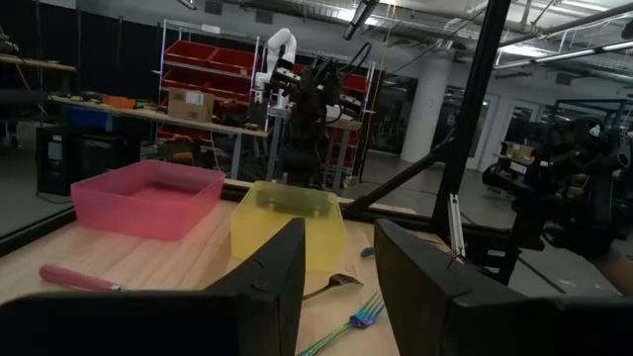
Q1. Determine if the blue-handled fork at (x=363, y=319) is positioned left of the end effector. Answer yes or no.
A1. no

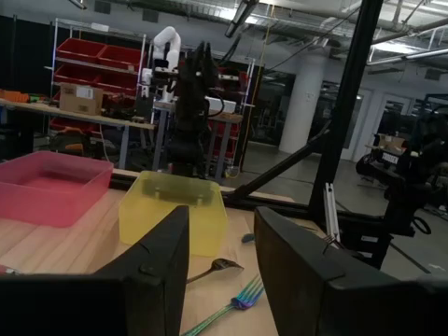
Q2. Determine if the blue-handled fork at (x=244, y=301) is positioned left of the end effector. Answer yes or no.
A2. no

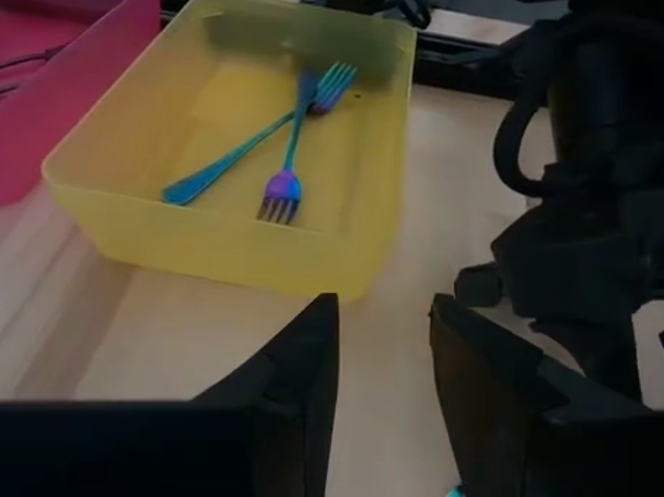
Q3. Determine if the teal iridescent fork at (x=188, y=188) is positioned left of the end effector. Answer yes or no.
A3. yes

